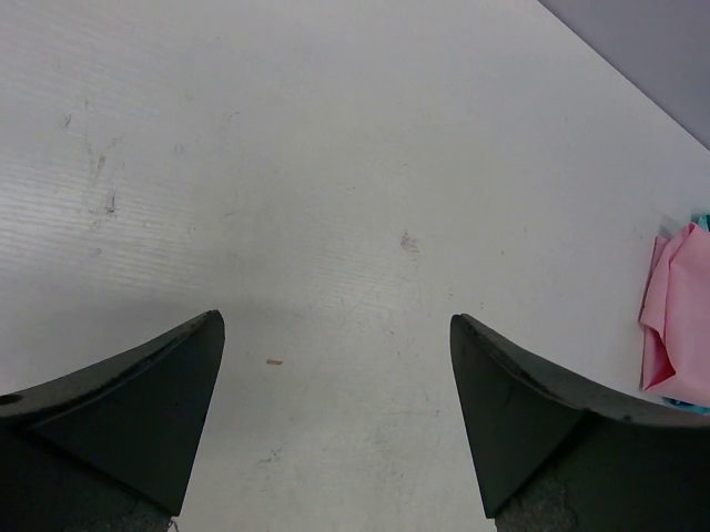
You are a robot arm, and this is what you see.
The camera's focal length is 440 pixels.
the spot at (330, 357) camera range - 285 millimetres.
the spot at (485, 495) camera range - 111 millimetres.
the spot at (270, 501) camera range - 264 millimetres.
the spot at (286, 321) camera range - 268 millimetres.
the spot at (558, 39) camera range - 423 millimetres.
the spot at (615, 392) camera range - 83 millimetres.
